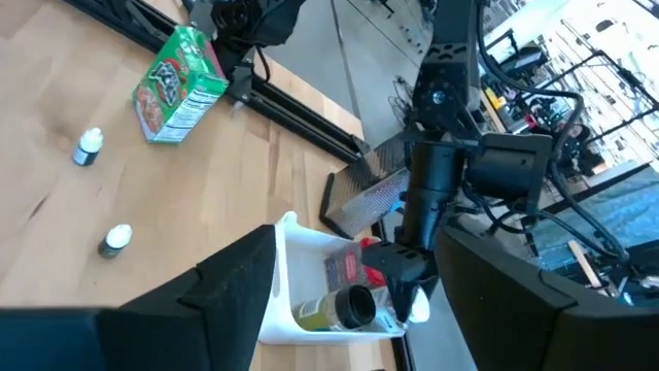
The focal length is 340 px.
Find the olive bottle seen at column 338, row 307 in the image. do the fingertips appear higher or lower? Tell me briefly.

The fingertips are higher in the image.

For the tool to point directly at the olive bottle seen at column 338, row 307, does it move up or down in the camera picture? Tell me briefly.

Down, toward the olive bottle seen at column 338, row 307.

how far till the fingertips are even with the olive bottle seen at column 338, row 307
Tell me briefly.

195 mm from the fingertips.

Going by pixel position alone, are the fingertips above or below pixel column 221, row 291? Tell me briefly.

The fingertips appear above pixel column 221, row 291 in the camera image.

